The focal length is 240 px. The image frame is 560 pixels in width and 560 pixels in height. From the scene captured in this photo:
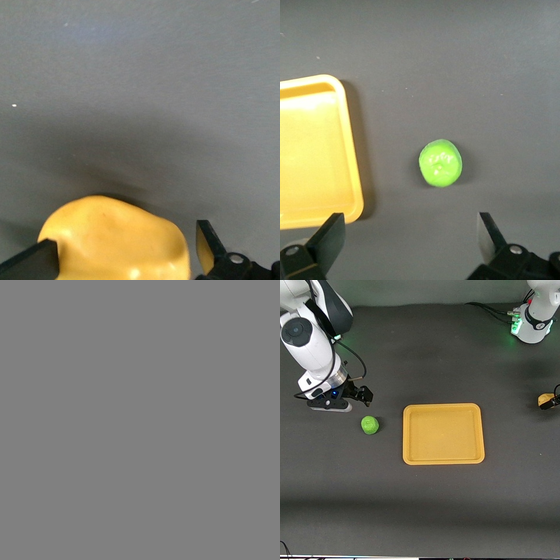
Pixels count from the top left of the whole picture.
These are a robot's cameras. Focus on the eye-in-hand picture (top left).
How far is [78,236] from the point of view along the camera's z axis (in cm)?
13.4

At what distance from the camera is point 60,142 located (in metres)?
0.153

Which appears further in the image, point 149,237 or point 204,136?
point 204,136

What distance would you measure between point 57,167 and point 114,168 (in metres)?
0.037

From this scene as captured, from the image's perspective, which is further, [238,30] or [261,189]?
[261,189]

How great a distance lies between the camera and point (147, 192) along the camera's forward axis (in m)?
0.173

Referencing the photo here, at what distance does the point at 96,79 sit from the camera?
144 millimetres

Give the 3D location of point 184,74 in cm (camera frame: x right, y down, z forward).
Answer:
(2.7, -4.0, 14.9)

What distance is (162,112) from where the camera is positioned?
156mm

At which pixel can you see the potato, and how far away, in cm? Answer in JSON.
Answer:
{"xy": [119, 245], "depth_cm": 13.5}

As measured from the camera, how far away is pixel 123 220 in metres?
0.144

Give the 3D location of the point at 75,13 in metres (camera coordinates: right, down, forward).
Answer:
(-0.034, -0.068, 0.131)

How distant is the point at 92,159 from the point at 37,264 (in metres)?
0.066

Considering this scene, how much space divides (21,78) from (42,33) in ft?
0.091

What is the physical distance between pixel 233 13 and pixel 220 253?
132 mm

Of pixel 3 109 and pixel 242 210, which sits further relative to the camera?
pixel 242 210

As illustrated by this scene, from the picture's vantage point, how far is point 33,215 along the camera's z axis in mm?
167

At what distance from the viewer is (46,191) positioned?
163mm
